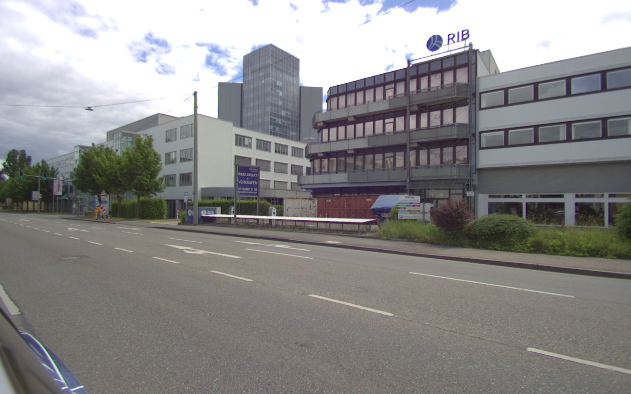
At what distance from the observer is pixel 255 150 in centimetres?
6061

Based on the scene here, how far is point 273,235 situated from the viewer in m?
15.7

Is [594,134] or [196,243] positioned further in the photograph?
[594,134]

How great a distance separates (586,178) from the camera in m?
25.7

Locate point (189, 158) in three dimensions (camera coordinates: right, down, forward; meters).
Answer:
(-19.96, -5.92, 53.84)

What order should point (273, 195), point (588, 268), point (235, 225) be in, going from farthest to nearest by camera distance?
1. point (273, 195)
2. point (235, 225)
3. point (588, 268)

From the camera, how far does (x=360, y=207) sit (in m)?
28.5

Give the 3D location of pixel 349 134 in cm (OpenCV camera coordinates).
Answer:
(459, -706, 3851)

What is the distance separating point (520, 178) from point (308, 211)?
20.0 meters

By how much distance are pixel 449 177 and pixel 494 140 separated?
10.0 meters

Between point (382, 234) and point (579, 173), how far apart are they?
70.9 ft

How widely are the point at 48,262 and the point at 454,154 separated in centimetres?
3742

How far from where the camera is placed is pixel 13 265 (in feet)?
25.2

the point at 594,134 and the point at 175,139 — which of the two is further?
the point at 175,139

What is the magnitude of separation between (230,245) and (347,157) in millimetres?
27800

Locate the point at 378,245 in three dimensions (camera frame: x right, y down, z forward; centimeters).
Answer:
(248, 179, 1208)

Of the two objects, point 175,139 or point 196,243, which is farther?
point 175,139

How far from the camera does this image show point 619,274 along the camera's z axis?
7600 millimetres

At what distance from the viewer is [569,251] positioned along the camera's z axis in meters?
9.99

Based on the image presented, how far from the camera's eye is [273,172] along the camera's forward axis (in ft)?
210

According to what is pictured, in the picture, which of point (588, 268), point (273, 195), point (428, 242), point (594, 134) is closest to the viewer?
point (588, 268)

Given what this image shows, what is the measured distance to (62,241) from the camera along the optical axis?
12.4m

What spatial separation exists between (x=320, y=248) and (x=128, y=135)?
57.0 meters
